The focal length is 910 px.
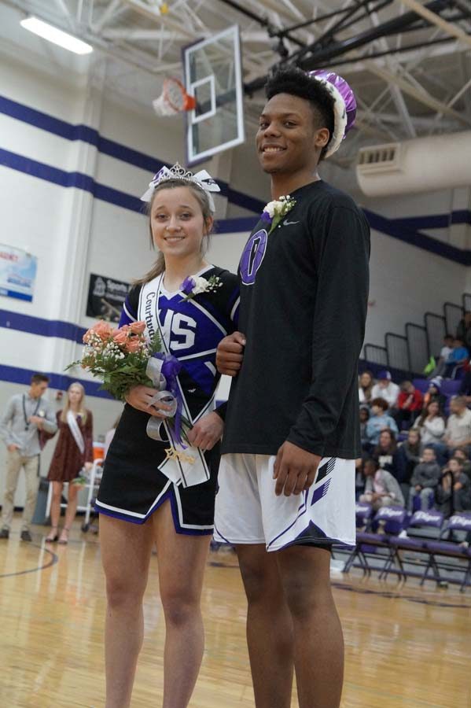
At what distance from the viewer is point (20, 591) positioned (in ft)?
19.3

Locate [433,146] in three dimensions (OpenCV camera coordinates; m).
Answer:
(3.23, -3.38, 14.84)

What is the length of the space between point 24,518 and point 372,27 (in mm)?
8009

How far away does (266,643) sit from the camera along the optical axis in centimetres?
239

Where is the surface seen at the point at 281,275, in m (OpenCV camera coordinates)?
(0.12, -0.20, 2.35)

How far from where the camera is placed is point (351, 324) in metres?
2.22

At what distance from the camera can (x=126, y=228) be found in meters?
16.7

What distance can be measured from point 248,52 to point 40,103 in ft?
11.9

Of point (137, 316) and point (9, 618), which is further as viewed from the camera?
point (9, 618)

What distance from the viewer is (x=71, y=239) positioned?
15.7 metres

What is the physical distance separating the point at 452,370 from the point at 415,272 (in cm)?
245

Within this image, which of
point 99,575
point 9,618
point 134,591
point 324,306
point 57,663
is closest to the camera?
point 324,306

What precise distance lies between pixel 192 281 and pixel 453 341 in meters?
15.1

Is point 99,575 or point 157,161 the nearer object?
point 99,575

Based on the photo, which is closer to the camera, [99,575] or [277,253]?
[277,253]

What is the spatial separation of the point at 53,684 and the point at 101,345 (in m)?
1.44

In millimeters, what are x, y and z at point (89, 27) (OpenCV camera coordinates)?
(-2387, -5319, 14852)

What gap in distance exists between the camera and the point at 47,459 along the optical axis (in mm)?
15141

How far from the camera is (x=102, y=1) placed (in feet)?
48.8

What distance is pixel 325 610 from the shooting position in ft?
7.18

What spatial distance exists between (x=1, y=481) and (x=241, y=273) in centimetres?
1290

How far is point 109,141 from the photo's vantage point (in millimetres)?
16391

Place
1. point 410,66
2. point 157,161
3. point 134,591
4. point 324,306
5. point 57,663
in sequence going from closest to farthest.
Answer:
point 324,306 → point 134,591 → point 57,663 → point 410,66 → point 157,161
